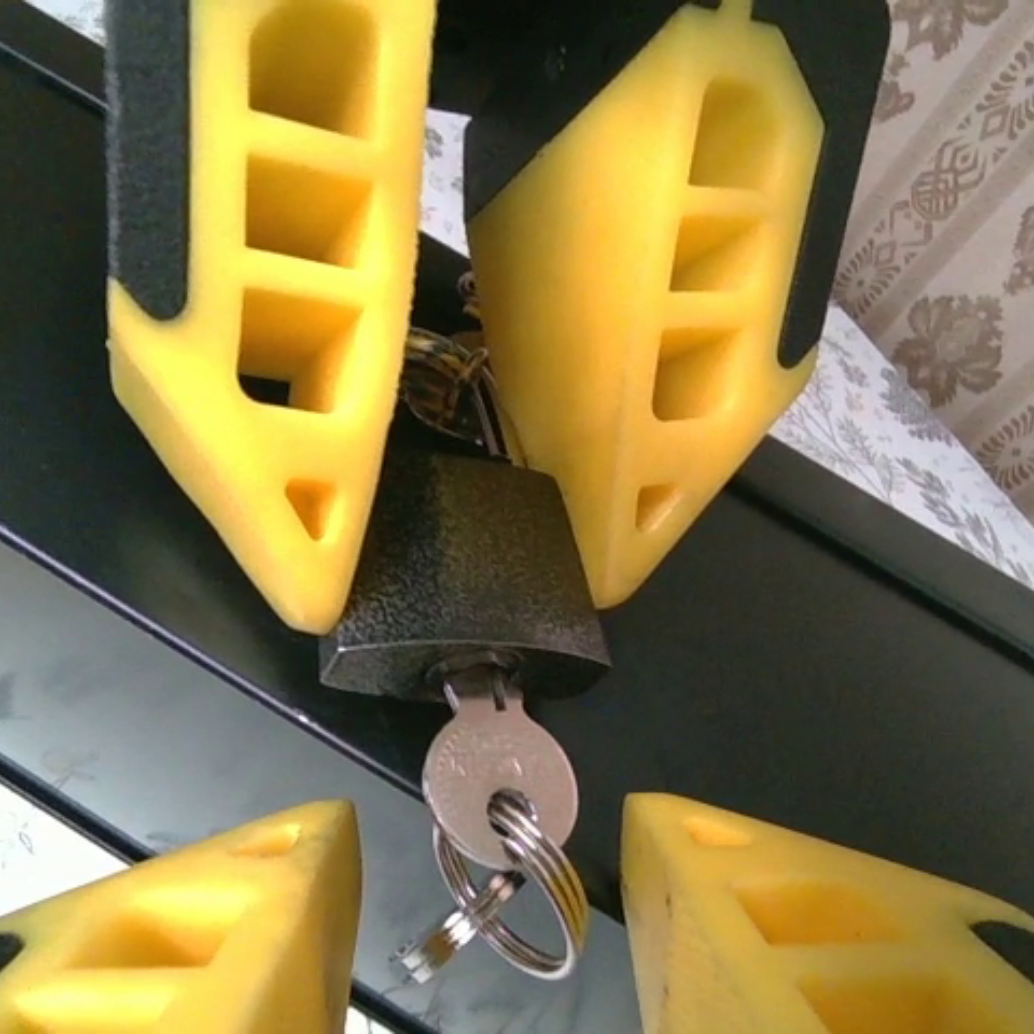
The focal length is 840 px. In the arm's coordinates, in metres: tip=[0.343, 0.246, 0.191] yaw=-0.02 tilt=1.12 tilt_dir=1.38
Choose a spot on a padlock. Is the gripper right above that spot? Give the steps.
Padlock: at (466, 569)
Where the gripper would land: (493, 836)
Gap right in the image ≈ -0.008 m
Gap up in the image ≈ 0.022 m
Image right, in the arm's axes = (cos(yaw), sin(yaw)) = (cos(-0.02), sin(-0.02)) = (1.000, -0.020)
Image up, in the arm's axes = (-sin(yaw), cos(yaw)) = (0.020, 1.000)
Move = gap right × image right + gap up × image up = -0.008 × (1.000, -0.020) + 0.022 × (0.020, 1.000) = (-0.008, 0.022) m
New position = tip + move = (0.343, 0.246) + (-0.008, 0.022) = (0.335, 0.268) m
Distance to move = √((-0.008)² + 0.022²) = 0.023 m
Lined up (within 0.02 m)? 0.023 ≥ 0.02, so no
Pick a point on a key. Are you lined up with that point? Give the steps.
Key: at (496, 772)
Where the gripper would land: (493, 836)
Gap right in the image ≈ -0.004 m
Gap up in the image ≈ 0.003 m
Image right, in the arm's axes = (cos(yaw), sin(yaw)) = (cos(-0.02), sin(-0.02)) = (1.000, -0.020)
Image up, in the arm's axes = (-sin(yaw), cos(yaw)) = (0.020, 1.000)
Move = gap right × image right + gap up × image up = -0.004 × (1.000, -0.020) + 0.003 × (0.020, 1.000) = (-0.004, 0.003) m
New position = tip + move = (0.343, 0.246) + (-0.004, 0.003) = (0.339, 0.249) m
Distance to move = √((-0.004)² + 0.003²) = 0.005 m
Lined up (within 0.02 m)? 0.005 < 0.02, so yes
